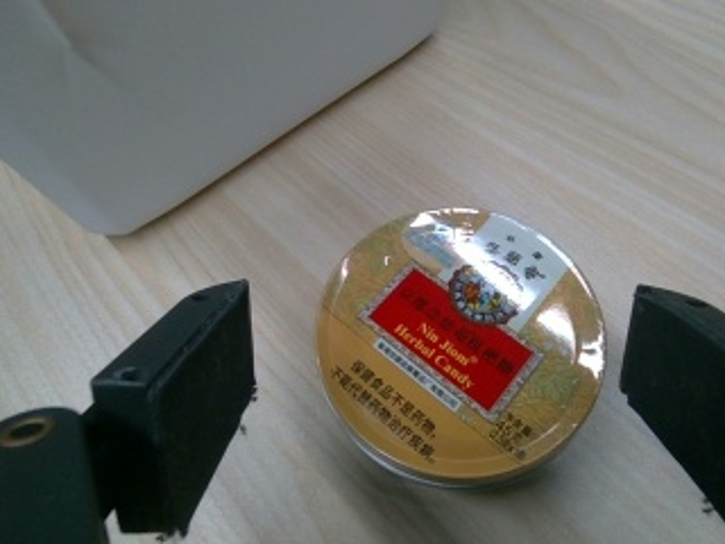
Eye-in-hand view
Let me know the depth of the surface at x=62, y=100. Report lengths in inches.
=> That's 4.7 inches.
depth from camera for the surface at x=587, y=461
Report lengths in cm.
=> It's about 12.2 centimeters away.
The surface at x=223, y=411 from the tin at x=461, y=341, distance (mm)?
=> Somewhere around 55 millimeters.
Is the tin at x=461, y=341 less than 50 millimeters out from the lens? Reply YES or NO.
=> NO
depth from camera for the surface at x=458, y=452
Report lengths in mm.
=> Estimated at 101 millimeters.
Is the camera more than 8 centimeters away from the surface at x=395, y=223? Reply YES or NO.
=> YES
